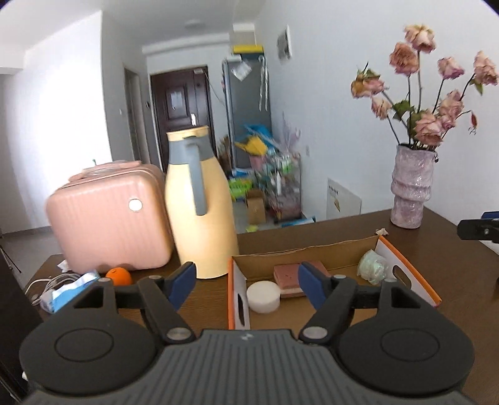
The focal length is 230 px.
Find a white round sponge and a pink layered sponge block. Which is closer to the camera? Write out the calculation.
White round sponge: pixel (264, 296), depth: about 37.8 cm
Pink layered sponge block: pixel (288, 279), depth: about 41.8 cm
Comparison: 37.8 < 41.8
Closer: white round sponge
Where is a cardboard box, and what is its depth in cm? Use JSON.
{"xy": [403, 261], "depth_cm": 36.4}
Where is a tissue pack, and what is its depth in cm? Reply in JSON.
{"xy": [70, 288], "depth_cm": 35.4}
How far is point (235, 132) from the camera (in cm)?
295.9
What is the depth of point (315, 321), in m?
0.064
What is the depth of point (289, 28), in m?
1.651
